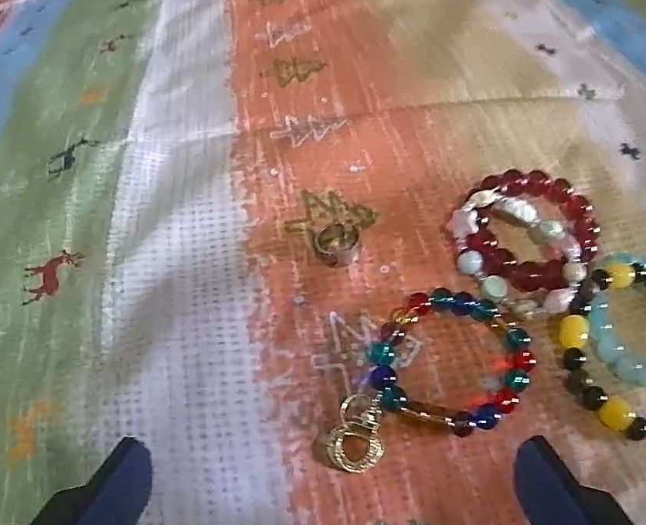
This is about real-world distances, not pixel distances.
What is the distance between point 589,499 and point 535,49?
334mm

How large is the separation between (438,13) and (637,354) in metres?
0.303

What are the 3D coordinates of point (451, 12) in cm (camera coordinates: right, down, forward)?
(10.4, -20.9, 34.5)

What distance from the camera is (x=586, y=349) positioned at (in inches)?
6.86

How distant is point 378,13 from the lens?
34.5cm

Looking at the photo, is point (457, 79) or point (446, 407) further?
point (457, 79)

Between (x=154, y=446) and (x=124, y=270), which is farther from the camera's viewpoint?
(x=124, y=270)

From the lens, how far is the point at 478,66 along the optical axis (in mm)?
294

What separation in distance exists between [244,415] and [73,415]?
0.072m

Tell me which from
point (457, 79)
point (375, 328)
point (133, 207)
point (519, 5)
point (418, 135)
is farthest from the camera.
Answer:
point (519, 5)

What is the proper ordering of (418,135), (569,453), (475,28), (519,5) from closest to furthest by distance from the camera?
(569,453) → (418,135) → (475,28) → (519,5)

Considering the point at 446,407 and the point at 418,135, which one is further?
the point at 418,135

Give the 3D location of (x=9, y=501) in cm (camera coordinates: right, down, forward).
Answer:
(-12.7, 9.1, 14.1)

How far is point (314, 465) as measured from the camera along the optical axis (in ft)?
0.503

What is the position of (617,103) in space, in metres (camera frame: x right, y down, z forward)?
(0.202, -0.116, 0.272)

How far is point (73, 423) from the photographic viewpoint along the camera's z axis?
0.530 feet

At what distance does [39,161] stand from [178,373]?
7.40 inches

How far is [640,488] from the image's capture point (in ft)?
0.447

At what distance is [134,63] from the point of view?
1.061 ft

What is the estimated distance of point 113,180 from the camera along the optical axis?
0.794 ft

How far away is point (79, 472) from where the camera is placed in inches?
5.88

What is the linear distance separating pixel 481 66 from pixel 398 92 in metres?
0.070

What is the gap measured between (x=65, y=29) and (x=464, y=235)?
0.433 metres
